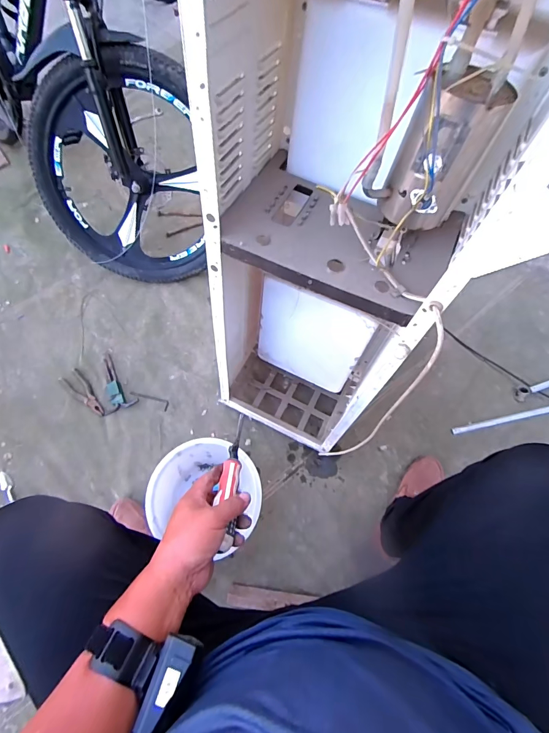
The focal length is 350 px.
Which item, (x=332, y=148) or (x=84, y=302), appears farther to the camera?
(x=84, y=302)

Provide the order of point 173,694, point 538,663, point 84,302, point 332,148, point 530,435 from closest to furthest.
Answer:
point 173,694
point 538,663
point 332,148
point 530,435
point 84,302

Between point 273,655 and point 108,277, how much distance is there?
1.06 m

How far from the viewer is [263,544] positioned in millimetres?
808

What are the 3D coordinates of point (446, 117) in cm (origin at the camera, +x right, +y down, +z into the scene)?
(15.0, -21.8, 31.5)

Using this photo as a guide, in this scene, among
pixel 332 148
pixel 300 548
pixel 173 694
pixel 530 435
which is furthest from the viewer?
pixel 530 435

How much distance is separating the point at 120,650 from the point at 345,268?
1.466 ft

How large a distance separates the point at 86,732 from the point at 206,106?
526mm

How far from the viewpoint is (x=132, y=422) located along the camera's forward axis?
3.046 feet

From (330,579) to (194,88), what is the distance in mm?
882

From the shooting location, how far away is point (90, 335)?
3.386ft

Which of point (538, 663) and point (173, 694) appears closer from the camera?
point (173, 694)

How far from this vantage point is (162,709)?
0.935ft

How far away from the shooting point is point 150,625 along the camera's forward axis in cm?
32.5

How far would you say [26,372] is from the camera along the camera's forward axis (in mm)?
979

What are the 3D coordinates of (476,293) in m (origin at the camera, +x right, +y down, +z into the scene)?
(0.604, -0.220, 1.080)

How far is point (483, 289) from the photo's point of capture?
1.09m

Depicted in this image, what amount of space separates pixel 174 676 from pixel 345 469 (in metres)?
0.63

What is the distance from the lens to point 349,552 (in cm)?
80.9

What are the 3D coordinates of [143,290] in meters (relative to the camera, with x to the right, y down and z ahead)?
(-0.408, -0.236, 1.085)

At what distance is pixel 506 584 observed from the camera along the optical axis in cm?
40.7

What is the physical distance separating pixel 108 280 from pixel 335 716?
1114 mm

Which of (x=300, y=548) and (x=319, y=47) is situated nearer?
(x=319, y=47)
